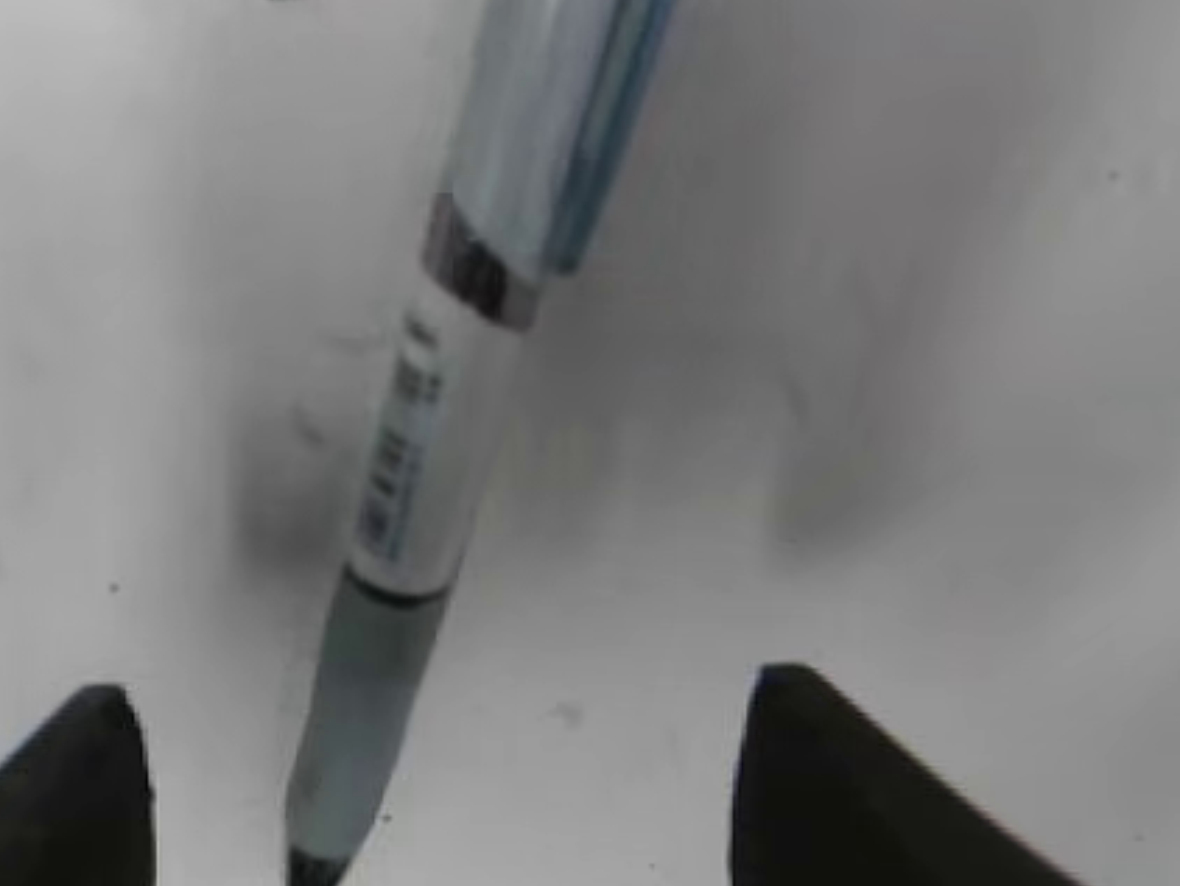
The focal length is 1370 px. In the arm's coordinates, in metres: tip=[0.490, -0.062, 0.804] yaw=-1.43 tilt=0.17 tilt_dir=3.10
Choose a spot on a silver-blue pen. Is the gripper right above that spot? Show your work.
Silver-blue pen: at (454, 415)
Going straight down, the gripper lands at: (449, 612)
Gap right in the image ≈ 0.000 m
Gap up in the image ≈ 0.024 m
Image right, in the arm's axes = (cos(yaw), sin(yaw)) = (cos(-1.43), sin(-1.43)) = (0.140, -0.990)
Image up, in the arm's axes = (-sin(yaw), cos(yaw)) = (0.990, 0.140)
Move = gap right × image right + gap up × image up = 0.000 × (0.140, -0.990) + 0.024 × (0.990, 0.140) = (0.024, 0.003) m
Target = tip + move = (0.490, -0.062) + (0.024, 0.003) = (0.514, -0.059) m
Distance to move = √(0.024² + 0.003²) = 0.024 m
Lined up (within 0.02 m)? 0.024 ≥ 0.02, so no
